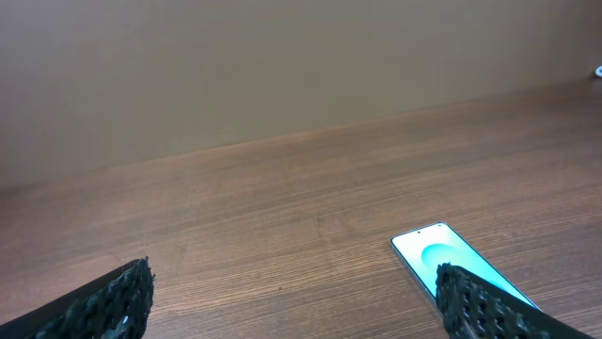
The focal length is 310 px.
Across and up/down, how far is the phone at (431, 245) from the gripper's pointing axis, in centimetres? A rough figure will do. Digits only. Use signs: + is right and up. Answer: (13, -13)
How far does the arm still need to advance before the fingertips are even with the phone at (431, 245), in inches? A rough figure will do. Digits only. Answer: 7
